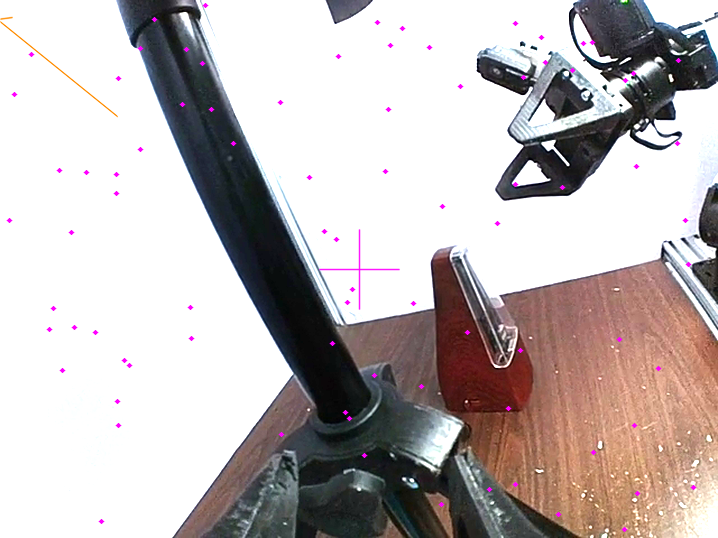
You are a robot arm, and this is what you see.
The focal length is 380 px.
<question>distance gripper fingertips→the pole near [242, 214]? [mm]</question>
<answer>77 millimetres</answer>
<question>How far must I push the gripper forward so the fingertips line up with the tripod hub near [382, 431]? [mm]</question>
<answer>16 millimetres</answer>
